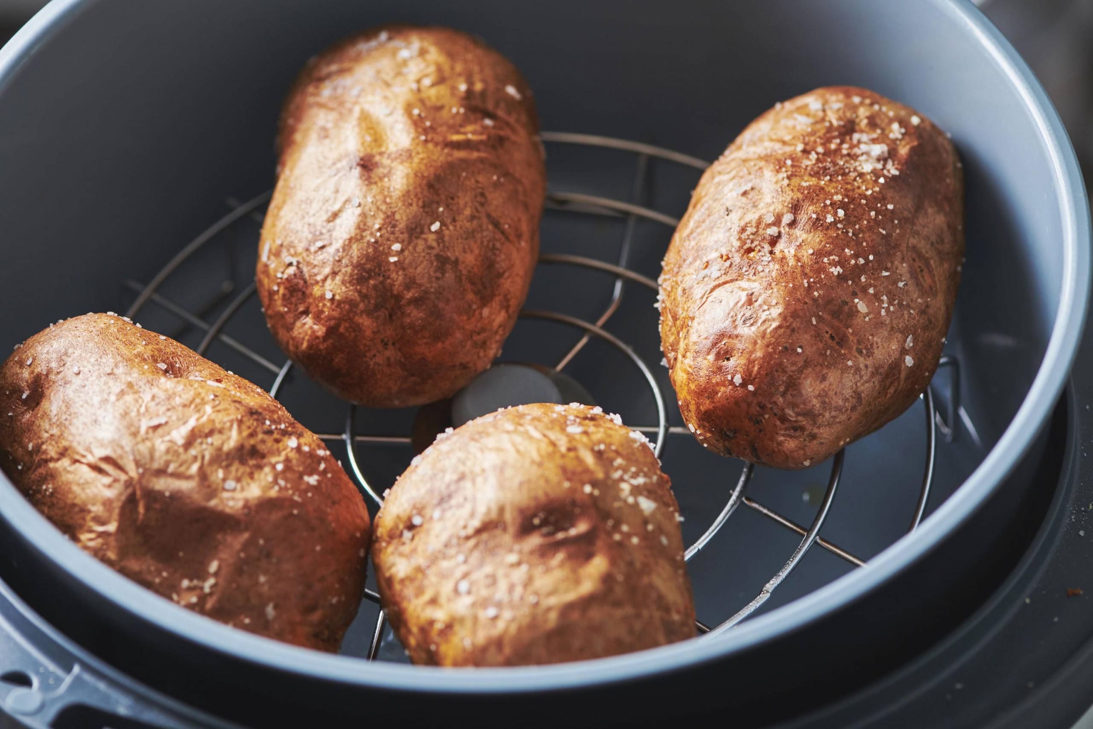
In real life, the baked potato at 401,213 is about 3.5 inches long.
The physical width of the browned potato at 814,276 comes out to 2.5 inches.
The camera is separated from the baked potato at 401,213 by 14.0 inches.
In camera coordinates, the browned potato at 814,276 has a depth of 13.4 inches.
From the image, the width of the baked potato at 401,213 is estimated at 2.5 inches.
